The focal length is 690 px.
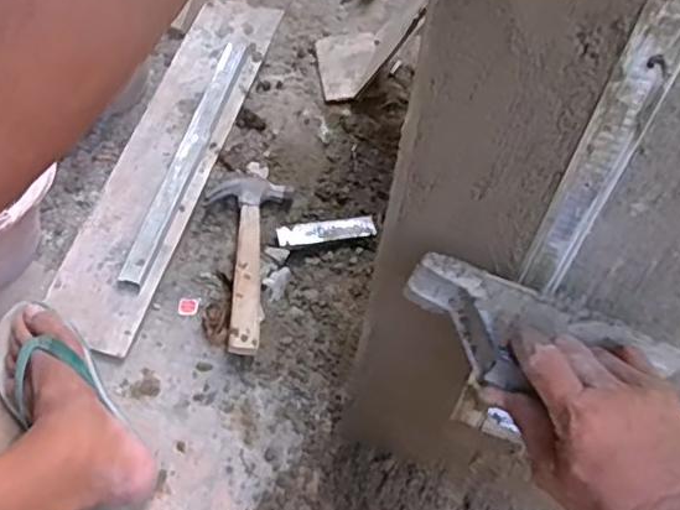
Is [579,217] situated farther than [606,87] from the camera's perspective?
Yes

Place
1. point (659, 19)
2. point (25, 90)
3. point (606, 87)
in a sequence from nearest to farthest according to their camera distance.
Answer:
point (25, 90), point (659, 19), point (606, 87)

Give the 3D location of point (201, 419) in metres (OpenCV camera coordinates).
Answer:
(-0.165, 0.194, 0.815)

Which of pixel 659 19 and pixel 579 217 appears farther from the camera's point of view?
pixel 579 217

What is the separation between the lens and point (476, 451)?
73.5 cm

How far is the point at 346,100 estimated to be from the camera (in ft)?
3.452

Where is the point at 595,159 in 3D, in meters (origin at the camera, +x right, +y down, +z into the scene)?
(0.153, -0.058, 0.421)

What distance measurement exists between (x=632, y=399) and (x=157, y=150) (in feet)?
2.421

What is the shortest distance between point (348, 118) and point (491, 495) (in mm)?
558

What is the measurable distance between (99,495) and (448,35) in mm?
551

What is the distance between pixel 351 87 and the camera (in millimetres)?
1066

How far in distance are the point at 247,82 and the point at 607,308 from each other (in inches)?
26.74

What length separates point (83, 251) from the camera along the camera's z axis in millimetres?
897

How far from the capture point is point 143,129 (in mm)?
986

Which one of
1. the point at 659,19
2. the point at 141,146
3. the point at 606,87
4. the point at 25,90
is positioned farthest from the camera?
the point at 141,146

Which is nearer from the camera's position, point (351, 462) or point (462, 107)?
point (462, 107)

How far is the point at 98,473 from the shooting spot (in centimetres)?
67.6

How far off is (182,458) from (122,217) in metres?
0.338

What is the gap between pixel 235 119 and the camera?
0.994 meters

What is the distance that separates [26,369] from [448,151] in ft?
1.788

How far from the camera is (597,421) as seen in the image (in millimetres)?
410

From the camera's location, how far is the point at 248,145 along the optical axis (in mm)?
988

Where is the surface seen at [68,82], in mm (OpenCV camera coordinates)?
(-64, -41, 158)
